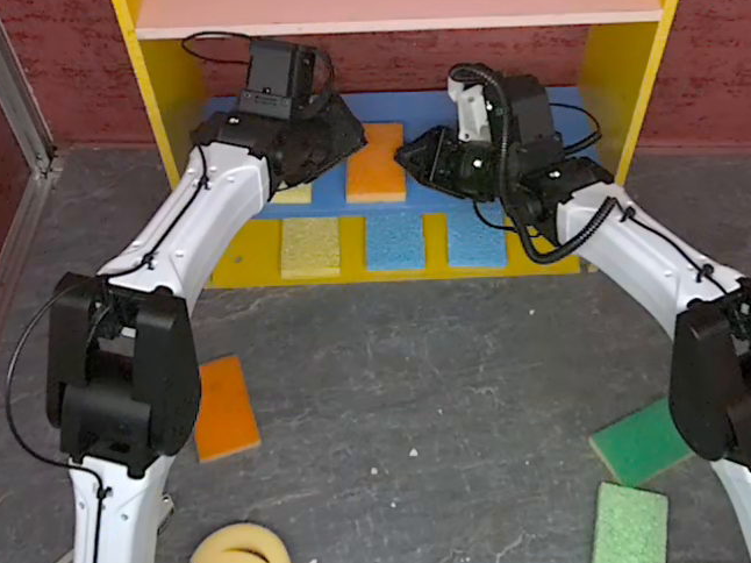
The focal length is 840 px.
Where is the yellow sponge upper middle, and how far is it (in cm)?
(308, 247), 110.2 cm
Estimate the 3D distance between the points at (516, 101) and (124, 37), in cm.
37.1
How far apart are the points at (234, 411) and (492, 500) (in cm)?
30.5
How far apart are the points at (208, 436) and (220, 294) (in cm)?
20.1
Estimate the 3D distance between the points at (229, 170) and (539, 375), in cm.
48.8
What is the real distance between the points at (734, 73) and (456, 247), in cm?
46.3
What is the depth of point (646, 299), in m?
0.693
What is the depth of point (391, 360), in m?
1.018
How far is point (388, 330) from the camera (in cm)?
104.4
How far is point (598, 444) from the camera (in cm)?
93.6
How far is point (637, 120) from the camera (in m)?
0.894
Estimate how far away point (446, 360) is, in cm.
100.9
